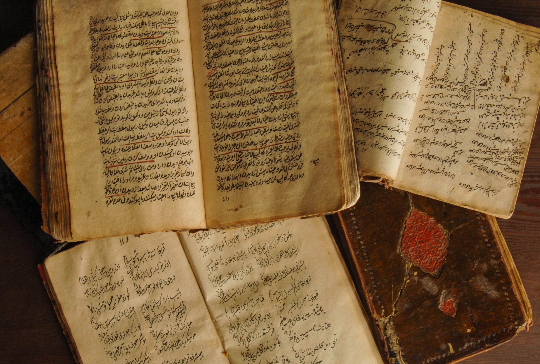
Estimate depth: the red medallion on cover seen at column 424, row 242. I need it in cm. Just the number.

36.3

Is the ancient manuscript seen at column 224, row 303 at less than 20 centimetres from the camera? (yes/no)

No

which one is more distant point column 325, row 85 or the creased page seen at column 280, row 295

creased page seen at column 280, row 295

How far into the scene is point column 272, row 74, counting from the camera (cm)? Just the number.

31.6

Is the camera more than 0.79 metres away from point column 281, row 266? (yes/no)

No

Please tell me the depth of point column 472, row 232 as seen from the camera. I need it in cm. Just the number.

36.3

